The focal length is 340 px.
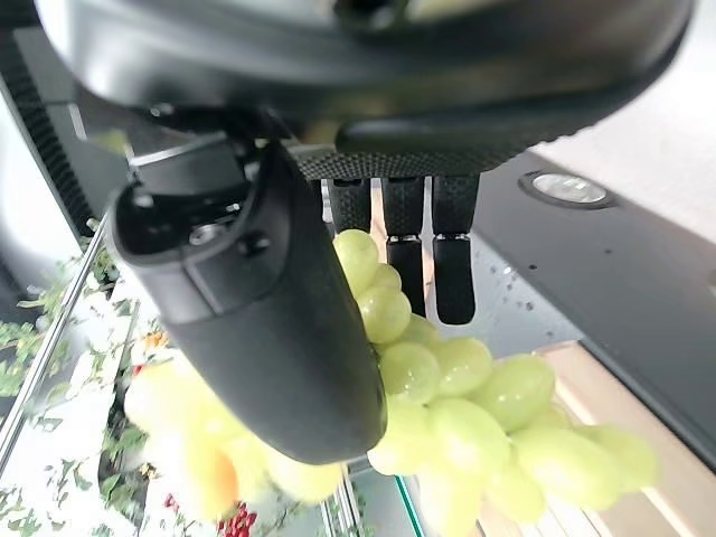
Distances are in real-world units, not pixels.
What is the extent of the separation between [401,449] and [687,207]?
77.4cm

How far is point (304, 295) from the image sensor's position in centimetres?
5.3

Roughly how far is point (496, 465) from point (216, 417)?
82 millimetres

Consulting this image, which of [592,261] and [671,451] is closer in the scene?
[671,451]

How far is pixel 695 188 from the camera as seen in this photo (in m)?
0.571

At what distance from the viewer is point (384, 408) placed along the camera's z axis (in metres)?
0.082

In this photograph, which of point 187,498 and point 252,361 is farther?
point 187,498

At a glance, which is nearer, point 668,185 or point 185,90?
point 185,90

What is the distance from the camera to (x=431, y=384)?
97 millimetres

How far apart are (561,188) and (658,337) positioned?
0.403 meters

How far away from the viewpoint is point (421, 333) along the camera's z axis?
0.381 ft

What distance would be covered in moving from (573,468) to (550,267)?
0.471 metres

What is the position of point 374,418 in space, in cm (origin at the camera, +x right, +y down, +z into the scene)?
(0.4, 3.3, 7.6)

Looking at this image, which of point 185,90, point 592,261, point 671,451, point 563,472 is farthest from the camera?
point 592,261

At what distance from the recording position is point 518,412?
10.4 centimetres

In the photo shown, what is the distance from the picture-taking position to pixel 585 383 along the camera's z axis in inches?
14.29

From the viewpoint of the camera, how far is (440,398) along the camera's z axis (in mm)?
103

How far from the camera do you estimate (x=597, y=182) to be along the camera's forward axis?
69.9 centimetres

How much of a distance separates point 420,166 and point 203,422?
0.318ft

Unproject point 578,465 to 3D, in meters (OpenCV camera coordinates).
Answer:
(0.062, 0.053, 0.092)

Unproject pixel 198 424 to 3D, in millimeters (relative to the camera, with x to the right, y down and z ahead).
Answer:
(-48, 45, 102)

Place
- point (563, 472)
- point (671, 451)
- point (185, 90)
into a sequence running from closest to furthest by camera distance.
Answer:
point (185, 90) < point (563, 472) < point (671, 451)

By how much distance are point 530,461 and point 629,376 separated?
36.3 centimetres
